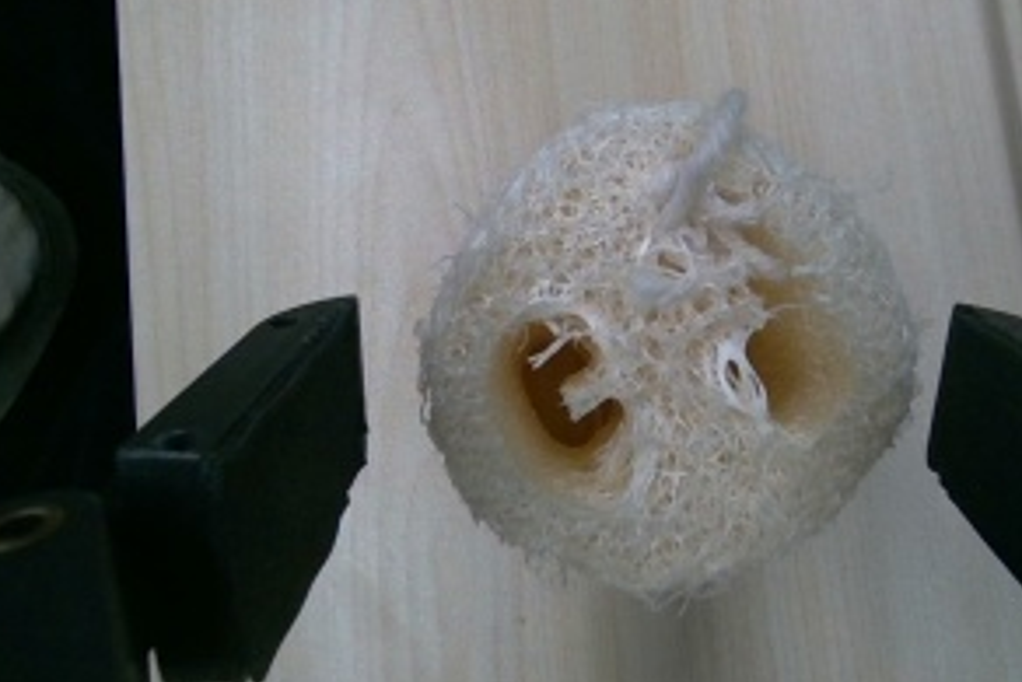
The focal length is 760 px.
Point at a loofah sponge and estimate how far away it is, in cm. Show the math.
Pixel: (670, 330)
Edges: (496, 529), (827, 187)
Size in the image = sqrt((827 - 496)**2 + (529 - 187)**2) = 476 px
Actual size ~ 5.9 cm
Distance from the camera = focal length * actual size / size in the image = 760 * 5.9 / 476 = 9.4 cm
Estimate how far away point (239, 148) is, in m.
0.181
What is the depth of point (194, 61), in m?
0.184
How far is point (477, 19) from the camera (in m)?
0.182
